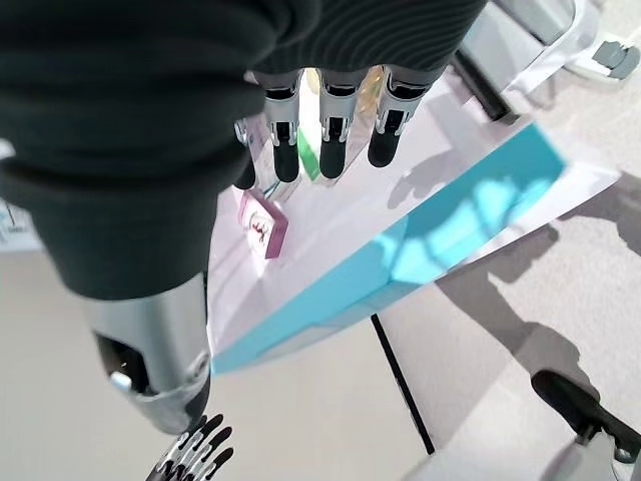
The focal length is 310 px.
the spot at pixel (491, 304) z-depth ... 77.5 centimetres
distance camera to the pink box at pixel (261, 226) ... 48.3 centimetres
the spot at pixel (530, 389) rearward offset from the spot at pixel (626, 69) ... 22.6 centimetres
